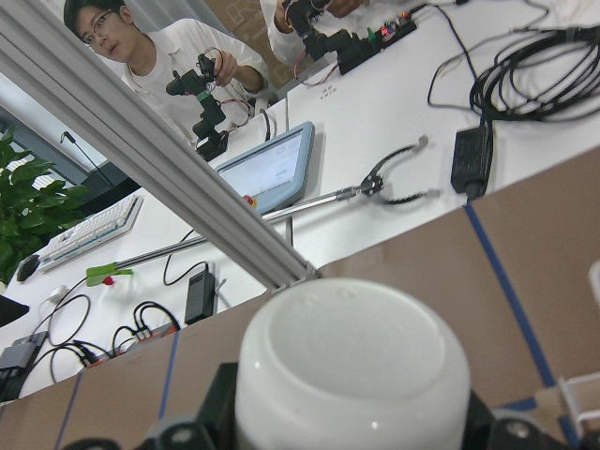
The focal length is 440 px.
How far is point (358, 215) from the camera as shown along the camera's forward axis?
74.4 centimetres

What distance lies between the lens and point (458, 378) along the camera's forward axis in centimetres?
10.7

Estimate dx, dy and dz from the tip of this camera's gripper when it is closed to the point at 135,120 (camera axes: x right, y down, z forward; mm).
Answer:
(-166, -154, 243)

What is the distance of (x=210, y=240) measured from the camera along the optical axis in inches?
20.39

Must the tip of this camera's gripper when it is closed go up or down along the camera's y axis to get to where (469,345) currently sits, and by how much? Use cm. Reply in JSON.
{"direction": "down", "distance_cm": 6.3}

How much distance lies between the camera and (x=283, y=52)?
4.552ft

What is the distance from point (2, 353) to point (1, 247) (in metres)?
1.663

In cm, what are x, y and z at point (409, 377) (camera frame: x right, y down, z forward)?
(2.5, 3.6, 10.4)

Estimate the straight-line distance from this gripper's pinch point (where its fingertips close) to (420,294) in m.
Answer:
0.361

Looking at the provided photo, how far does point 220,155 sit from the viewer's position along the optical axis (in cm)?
117.4

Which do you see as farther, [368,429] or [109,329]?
[109,329]

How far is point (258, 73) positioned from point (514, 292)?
1229 millimetres

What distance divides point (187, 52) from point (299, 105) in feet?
1.936

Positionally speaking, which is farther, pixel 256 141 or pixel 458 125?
pixel 256 141

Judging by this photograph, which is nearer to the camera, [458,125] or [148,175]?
[148,175]

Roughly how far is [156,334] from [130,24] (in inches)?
39.40

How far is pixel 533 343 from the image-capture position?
1.323 ft

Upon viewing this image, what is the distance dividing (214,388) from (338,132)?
2.733 ft

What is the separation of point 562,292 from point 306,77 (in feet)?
3.015

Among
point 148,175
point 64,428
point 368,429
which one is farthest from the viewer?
point 64,428

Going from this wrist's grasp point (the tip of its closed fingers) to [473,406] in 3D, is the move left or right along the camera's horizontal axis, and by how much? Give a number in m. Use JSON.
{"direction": "right", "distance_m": 0.034}

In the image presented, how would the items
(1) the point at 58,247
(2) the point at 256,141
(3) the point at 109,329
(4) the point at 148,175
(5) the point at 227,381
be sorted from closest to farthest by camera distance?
(5) the point at 227,381
(4) the point at 148,175
(3) the point at 109,329
(2) the point at 256,141
(1) the point at 58,247

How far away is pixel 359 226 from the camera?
2.382 ft

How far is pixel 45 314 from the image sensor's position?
3.932 ft

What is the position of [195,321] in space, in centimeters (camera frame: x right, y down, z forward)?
(-19.1, 17.3, 78.4)

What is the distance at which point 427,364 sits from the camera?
10.8cm

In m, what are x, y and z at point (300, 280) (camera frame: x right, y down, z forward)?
(-0.002, 0.074, 0.577)
